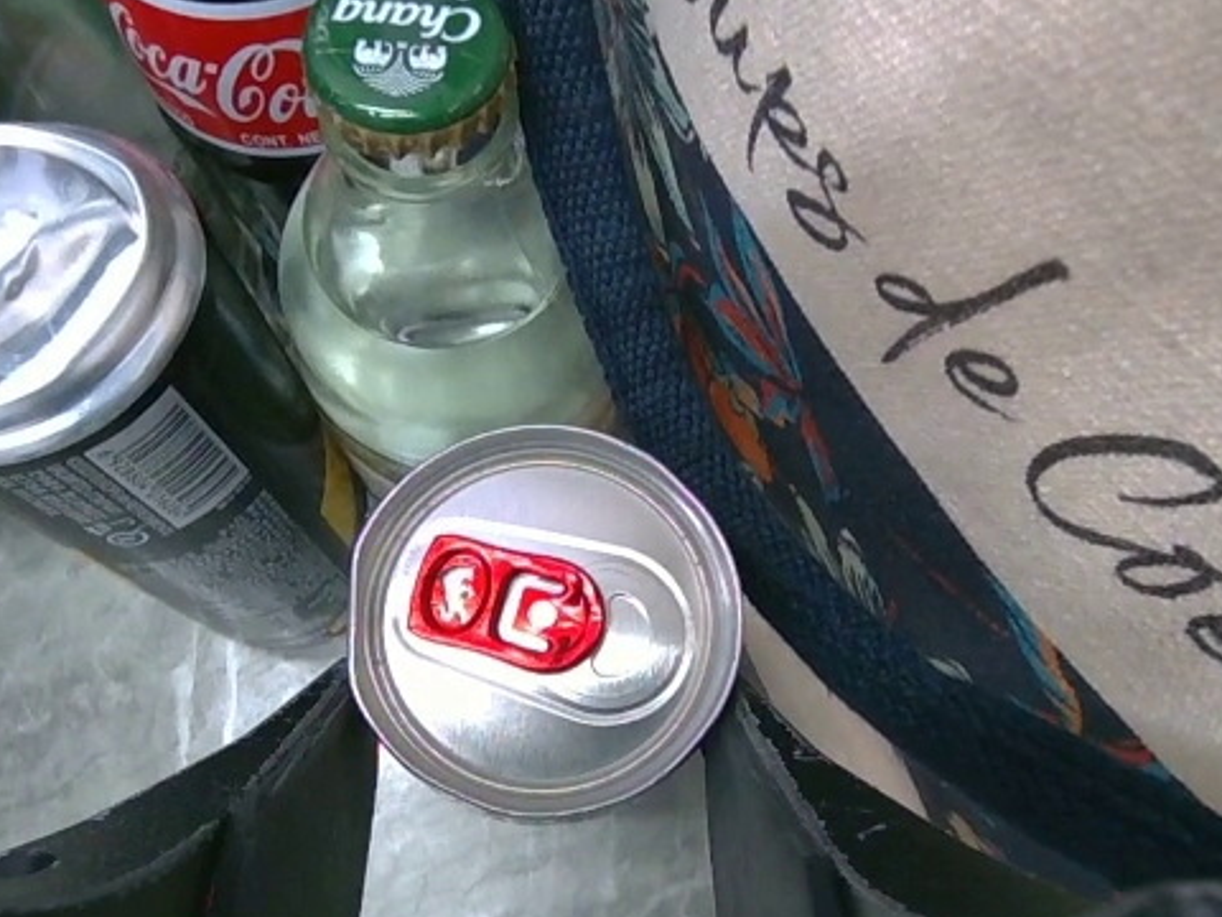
To pick up the silver can @ (546, 589), how wide is it across?
A) 8 centimetres
B) 5 centimetres
B

Please report the distance between the lens and the silver can @ (546, 589).
A) 24 centimetres
B) 79 centimetres
C) 43 centimetres
D) 13 centimetres
D

Please tell me whether the canvas bag or the dark can @ (29, 322) is farther from the camera.
A) the dark can
B) the canvas bag
A

